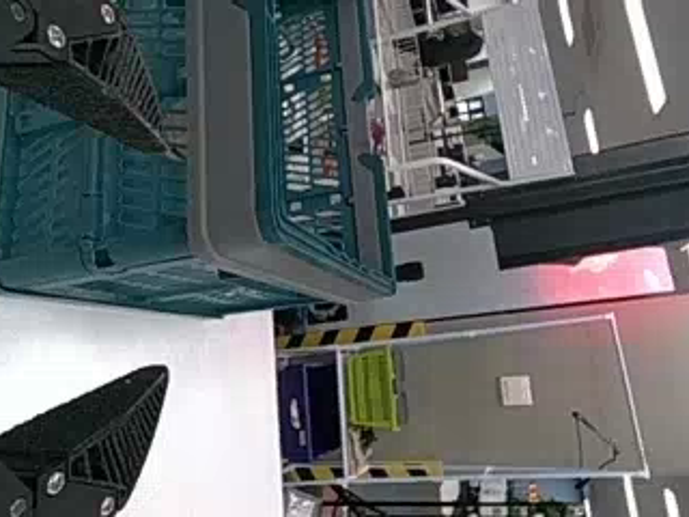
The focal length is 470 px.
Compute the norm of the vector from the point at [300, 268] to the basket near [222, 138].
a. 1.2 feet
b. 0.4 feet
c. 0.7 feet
b. 0.4 feet
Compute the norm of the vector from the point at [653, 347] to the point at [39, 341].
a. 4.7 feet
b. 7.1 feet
b. 7.1 feet
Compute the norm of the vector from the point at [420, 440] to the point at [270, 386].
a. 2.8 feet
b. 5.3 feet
b. 5.3 feet
